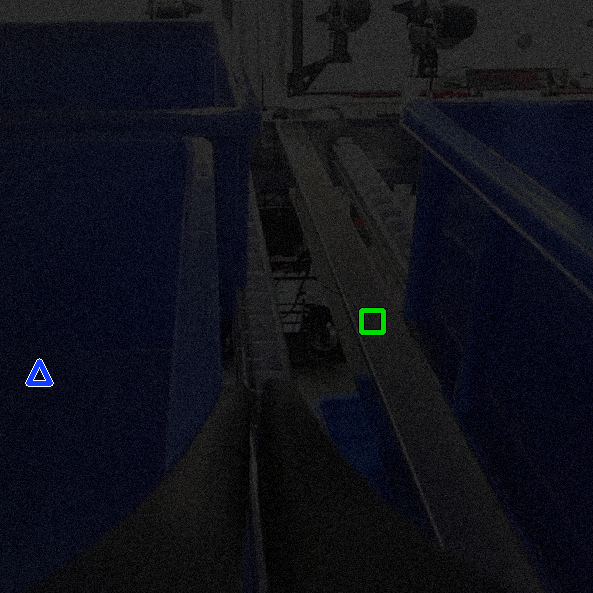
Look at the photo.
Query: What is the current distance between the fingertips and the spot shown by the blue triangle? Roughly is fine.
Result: roughly 34 centimeters
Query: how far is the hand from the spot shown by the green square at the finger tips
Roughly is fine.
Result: roughly 32 centimeters
